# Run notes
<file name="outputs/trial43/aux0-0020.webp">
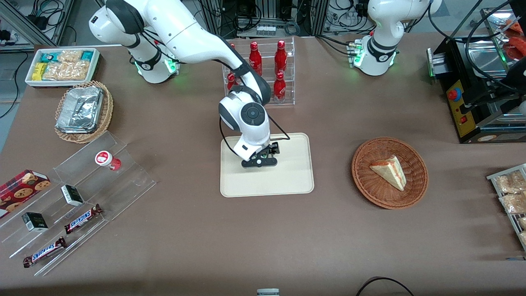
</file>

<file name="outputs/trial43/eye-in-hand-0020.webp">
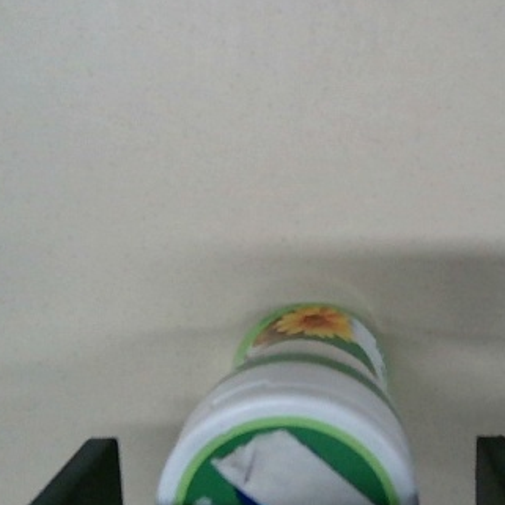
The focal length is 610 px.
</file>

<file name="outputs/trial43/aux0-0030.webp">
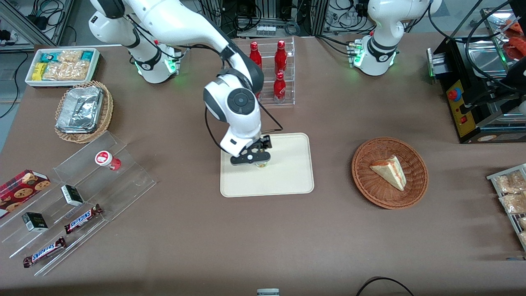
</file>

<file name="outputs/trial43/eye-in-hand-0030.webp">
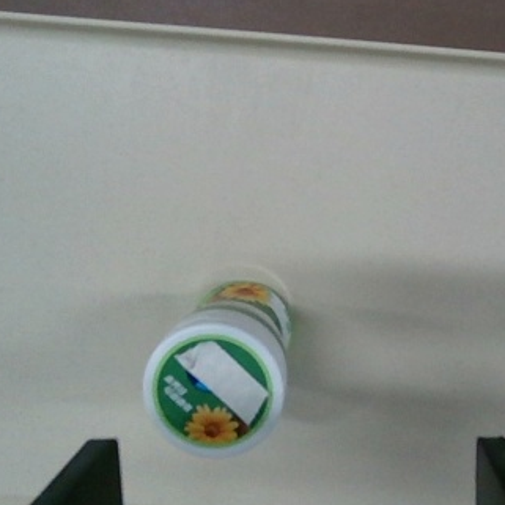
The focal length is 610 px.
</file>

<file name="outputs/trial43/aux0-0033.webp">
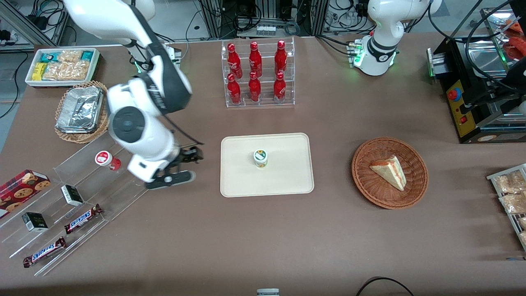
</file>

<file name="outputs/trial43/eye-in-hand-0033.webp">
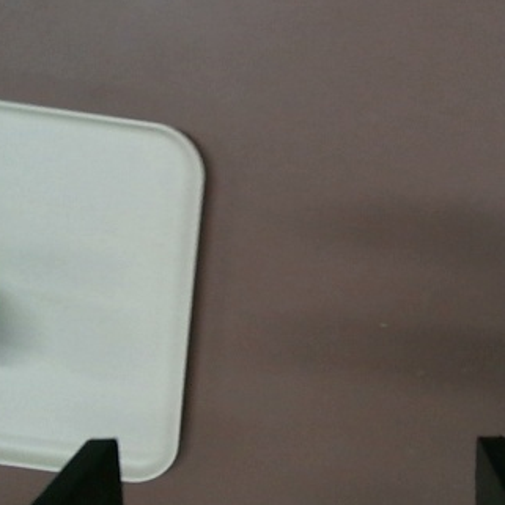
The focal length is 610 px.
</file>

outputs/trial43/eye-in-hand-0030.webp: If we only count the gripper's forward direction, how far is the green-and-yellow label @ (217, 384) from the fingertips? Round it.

7 centimeters.

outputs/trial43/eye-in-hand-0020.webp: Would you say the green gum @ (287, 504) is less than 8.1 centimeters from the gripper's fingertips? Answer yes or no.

Yes.

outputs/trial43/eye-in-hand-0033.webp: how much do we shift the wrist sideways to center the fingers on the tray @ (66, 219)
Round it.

Left by 18 centimeters.

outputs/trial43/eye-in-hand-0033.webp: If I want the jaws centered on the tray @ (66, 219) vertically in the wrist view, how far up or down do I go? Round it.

Up by 3 centimeters.

